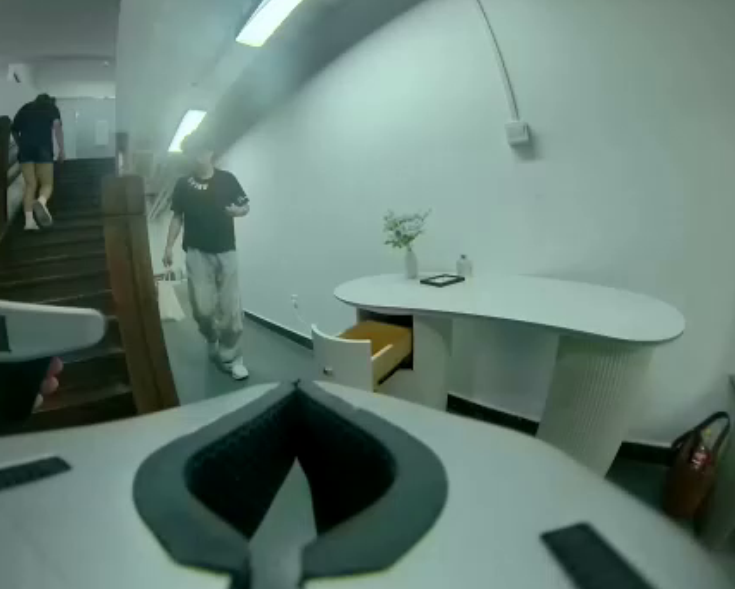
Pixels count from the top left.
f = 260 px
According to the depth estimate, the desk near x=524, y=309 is 72 centimeters from the camera.
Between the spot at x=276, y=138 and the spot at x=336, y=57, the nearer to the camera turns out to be the spot at x=336, y=57.
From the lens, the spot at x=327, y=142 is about 159 centimeters away.
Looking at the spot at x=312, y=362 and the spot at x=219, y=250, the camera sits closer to the spot at x=219, y=250.
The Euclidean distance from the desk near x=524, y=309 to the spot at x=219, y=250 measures 174 centimeters.
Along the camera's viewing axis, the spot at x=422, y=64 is 106 centimeters out.
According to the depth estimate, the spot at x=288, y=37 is 146 centimeters from the camera.
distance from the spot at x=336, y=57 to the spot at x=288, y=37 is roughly 68 centimeters
